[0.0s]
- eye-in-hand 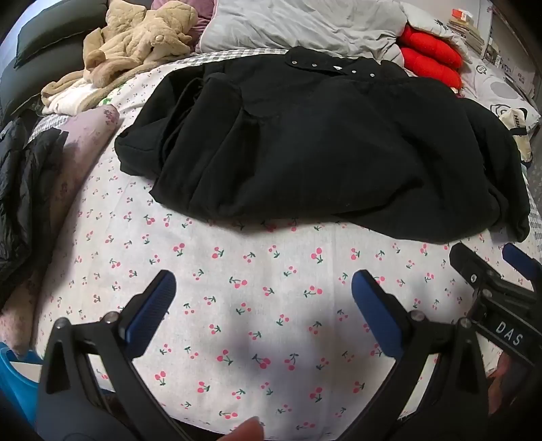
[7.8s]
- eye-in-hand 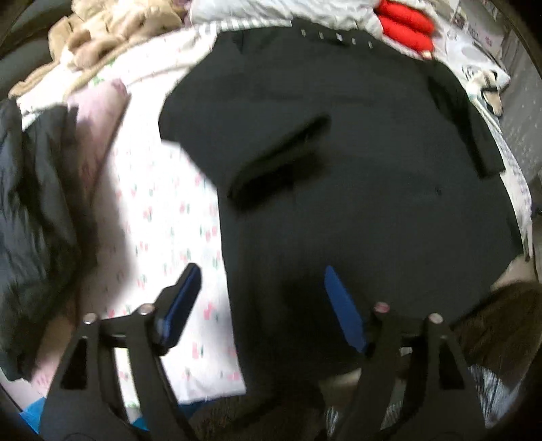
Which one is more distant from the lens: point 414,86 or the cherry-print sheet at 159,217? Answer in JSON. {"answer": "point 414,86"}
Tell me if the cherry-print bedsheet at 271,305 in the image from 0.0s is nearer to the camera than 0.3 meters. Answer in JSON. {"answer": true}
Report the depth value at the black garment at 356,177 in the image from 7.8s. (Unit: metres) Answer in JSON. {"answer_m": 0.238}
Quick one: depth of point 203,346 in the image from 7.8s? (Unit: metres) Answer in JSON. {"answer_m": 0.166}
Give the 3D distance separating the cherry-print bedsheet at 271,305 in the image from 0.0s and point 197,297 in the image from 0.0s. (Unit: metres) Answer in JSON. {"answer_m": 0.069}
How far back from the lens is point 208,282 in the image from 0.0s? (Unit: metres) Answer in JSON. {"answer_m": 0.186}
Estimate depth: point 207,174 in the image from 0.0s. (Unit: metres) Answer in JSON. {"answer_m": 0.182}
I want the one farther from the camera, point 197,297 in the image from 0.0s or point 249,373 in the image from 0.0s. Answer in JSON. {"answer": "point 197,297 in the image from 0.0s"}
